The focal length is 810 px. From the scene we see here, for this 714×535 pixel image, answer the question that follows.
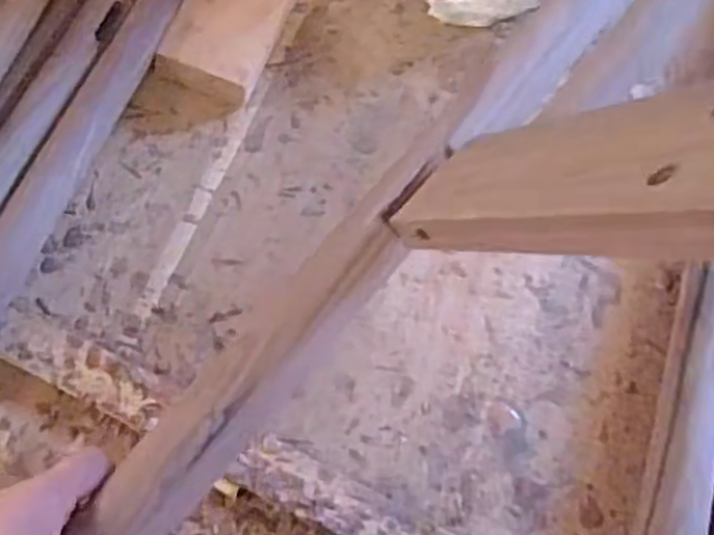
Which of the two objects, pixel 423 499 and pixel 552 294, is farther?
pixel 552 294

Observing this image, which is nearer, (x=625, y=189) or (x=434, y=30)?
(x=625, y=189)

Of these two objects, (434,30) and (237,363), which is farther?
(434,30)

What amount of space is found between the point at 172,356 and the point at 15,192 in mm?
177

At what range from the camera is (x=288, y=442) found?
598mm

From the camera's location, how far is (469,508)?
61.7 cm

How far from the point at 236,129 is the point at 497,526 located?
1.221ft

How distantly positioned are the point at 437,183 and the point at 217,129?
0.32 meters

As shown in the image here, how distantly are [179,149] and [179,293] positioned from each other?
0.14 meters

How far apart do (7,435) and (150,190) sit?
0.23m

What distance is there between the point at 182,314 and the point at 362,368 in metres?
0.14

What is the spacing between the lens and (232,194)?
2.249 ft

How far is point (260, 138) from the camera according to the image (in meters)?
0.71

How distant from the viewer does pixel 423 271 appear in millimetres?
692

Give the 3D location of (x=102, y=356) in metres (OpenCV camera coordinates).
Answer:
(-0.189, 0.067, 0.587)

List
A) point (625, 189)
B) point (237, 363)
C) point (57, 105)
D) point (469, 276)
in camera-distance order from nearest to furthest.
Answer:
point (625, 189) < point (237, 363) < point (57, 105) < point (469, 276)

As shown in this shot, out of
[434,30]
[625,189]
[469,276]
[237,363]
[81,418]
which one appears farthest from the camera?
[434,30]

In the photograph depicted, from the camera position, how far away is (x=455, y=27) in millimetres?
796

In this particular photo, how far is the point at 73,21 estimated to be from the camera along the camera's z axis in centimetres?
67.1

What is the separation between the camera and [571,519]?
0.63m

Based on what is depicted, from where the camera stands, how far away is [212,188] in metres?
0.69

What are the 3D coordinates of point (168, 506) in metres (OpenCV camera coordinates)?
(-0.089, 0.111, 0.381)

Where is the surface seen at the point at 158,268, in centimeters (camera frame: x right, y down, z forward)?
(-16.1, 0.2, 64.4)
